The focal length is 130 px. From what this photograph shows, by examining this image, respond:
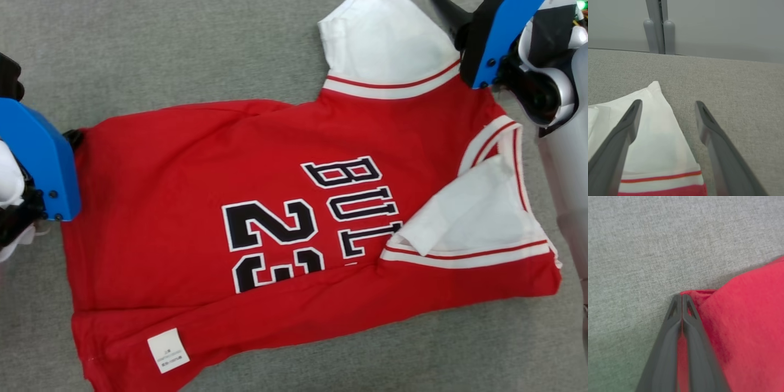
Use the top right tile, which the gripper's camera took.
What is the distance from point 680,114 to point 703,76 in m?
0.073

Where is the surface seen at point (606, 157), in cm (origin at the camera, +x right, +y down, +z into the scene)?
(-3.8, 2.9, 6.0)

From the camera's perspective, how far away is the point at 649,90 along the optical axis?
184 mm

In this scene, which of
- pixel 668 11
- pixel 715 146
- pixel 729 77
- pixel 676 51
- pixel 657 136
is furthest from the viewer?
pixel 676 51

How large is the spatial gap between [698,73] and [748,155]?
13.0cm

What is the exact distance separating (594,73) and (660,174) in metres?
0.184

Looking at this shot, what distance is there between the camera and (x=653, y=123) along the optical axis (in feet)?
0.533

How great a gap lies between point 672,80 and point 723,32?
34.6 centimetres

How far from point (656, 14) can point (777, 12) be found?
34.8 centimetres

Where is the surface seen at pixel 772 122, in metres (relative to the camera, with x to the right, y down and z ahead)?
(0.110, 0.032, 0.184)

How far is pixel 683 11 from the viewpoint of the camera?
40.0 centimetres

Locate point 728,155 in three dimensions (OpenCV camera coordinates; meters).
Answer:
(0.021, 0.028, 0.068)

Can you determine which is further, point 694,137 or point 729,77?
point 729,77

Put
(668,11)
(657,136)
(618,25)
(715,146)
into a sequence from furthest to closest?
(618,25) > (668,11) > (657,136) > (715,146)

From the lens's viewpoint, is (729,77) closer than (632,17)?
Yes

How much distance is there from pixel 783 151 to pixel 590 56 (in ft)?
1.062

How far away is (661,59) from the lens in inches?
8.96

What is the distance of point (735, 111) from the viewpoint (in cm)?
18.7

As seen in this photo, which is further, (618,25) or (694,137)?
(618,25)

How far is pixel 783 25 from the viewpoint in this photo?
0.408m

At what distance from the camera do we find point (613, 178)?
2.18 inches

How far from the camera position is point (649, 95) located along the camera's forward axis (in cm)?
18.0

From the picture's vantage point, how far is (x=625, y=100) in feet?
0.578
